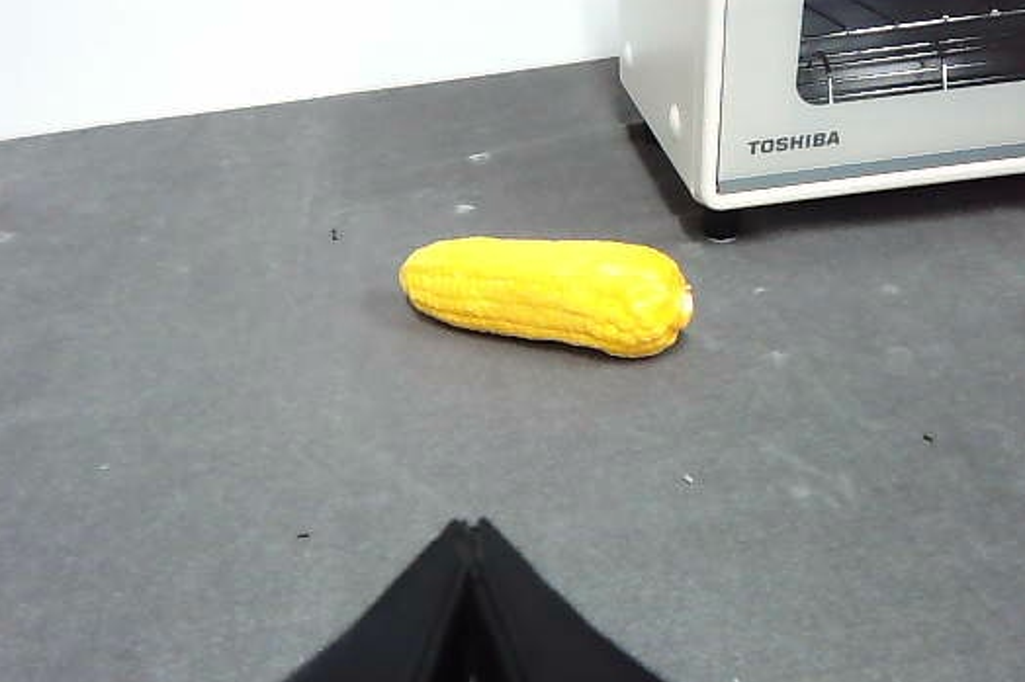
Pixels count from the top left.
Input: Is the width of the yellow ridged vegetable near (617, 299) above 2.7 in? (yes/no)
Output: No
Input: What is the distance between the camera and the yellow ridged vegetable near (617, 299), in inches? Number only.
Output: 13.8
